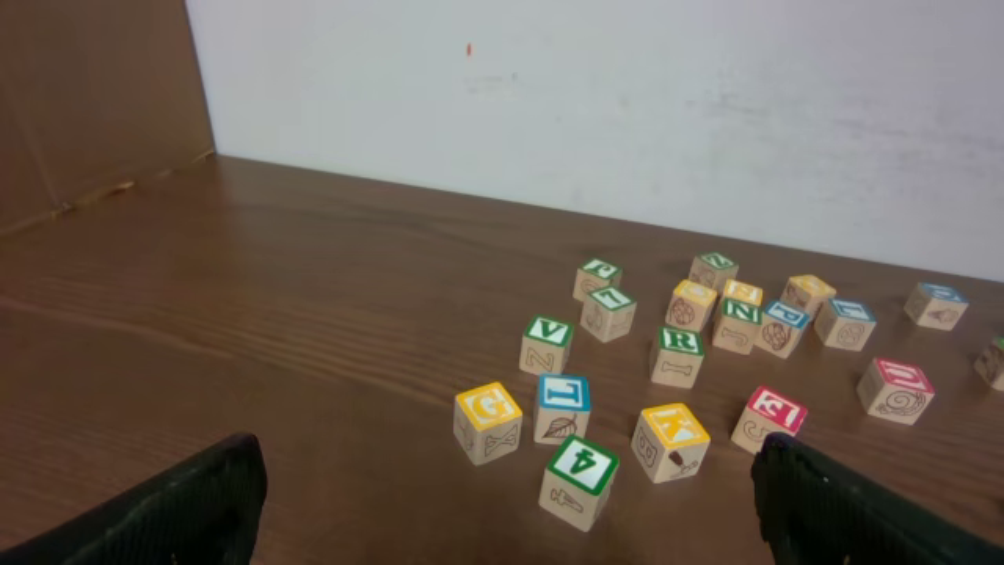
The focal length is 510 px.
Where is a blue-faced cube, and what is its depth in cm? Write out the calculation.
Position in the image: (935, 306)
Endpoints: (922, 326), (947, 288)
Size in the image = √((947 - 922)² + (326 - 288)²) = 45 px
True size ≈ 4.0 cm
Distance from the camera = focal length × true size / size in the image = 510 × 4.0 / 45 = 45.3 cm
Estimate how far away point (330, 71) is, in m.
0.606
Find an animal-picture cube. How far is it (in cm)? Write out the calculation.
Position in the image: (670, 440)
Endpoints: (632, 449), (708, 435)
Size in the image = √((708 - 632)² + (449 - 435)²) = 77 px
True size ≈ 4.4 cm
Distance from the camera = focal length × true size / size in the image = 510 × 4.4 / 77 = 29.1 cm
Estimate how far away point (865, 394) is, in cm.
36.3
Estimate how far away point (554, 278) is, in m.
0.481
